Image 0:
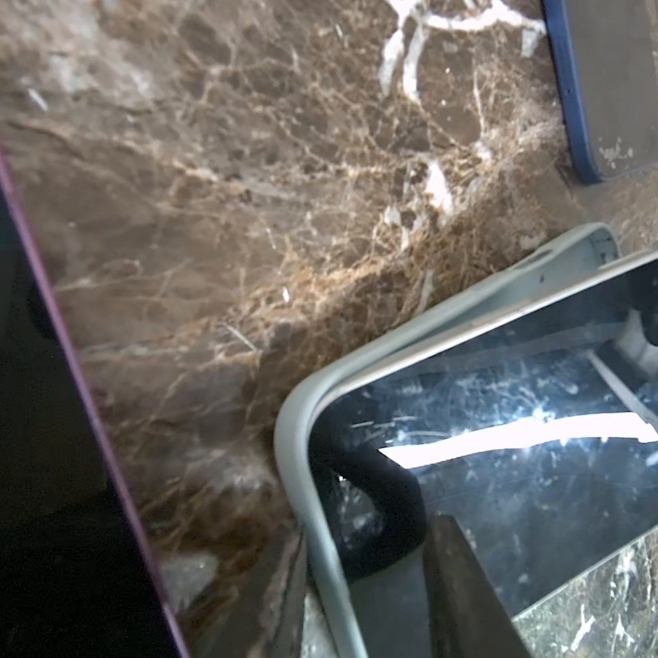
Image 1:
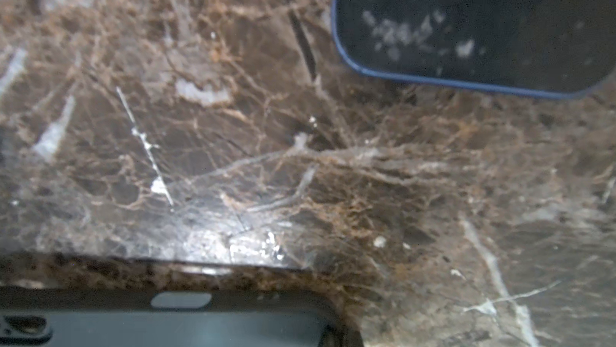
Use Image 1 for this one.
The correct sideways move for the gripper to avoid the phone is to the left.
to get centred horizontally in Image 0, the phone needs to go left.
